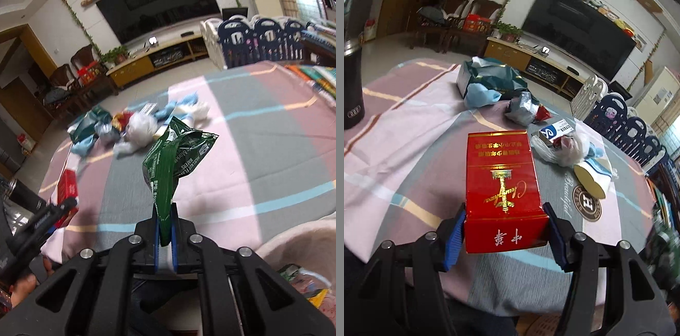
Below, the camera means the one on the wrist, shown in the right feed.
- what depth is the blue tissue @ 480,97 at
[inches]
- Approximately 10.5 inches.
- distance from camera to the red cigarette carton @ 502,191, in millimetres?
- Depth: 112 millimetres.
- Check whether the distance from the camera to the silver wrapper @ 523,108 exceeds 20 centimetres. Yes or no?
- yes
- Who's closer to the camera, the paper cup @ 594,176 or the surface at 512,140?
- The surface at 512,140 is closer to the camera.
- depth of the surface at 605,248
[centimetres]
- Roughly 7.0 centimetres from the viewpoint.
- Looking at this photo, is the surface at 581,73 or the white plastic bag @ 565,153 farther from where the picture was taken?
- The surface at 581,73 is deeper.
